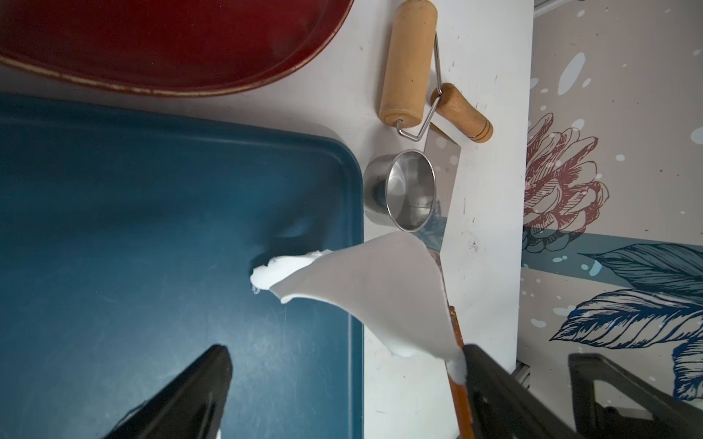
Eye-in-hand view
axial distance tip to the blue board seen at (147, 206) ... 0.061 m
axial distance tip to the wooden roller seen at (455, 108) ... 0.220 m
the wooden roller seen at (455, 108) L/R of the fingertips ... right
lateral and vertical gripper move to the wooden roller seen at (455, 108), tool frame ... 0.116 m right, 0.063 m up
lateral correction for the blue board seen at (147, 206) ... left
